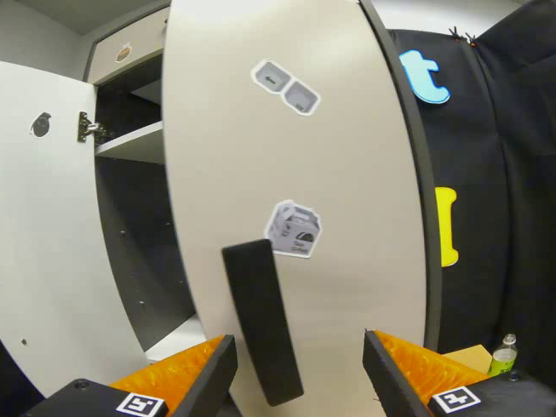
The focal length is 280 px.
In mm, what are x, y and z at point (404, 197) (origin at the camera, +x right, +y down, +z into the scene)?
(143, -16, 287)

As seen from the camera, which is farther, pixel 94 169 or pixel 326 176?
pixel 94 169

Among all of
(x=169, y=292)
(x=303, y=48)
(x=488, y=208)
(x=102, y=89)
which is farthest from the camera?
(x=488, y=208)

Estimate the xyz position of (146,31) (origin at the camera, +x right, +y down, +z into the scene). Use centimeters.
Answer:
(-24.8, -37.0, 36.0)

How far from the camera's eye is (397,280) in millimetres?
284

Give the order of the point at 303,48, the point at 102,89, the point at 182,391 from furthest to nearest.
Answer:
the point at 102,89 → the point at 303,48 → the point at 182,391

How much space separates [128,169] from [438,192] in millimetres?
975

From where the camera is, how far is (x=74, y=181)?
1.170 ft

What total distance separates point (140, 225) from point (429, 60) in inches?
48.55

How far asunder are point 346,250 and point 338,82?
208 millimetres

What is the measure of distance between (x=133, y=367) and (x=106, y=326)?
4.23 inches

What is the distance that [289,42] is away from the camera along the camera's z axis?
0.25 metres

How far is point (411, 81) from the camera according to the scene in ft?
2.84

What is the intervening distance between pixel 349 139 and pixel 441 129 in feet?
2.79

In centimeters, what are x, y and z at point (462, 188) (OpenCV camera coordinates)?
(69.5, -9.3, 86.3)

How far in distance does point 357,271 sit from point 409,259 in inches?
2.92

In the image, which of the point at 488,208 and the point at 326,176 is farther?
the point at 488,208

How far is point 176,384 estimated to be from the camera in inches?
3.28

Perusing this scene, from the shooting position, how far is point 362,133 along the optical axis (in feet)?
0.90

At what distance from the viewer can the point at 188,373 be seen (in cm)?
9.4

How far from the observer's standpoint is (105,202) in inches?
17.14

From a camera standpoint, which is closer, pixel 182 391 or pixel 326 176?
pixel 182 391

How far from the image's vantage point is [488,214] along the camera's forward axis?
0.85 metres
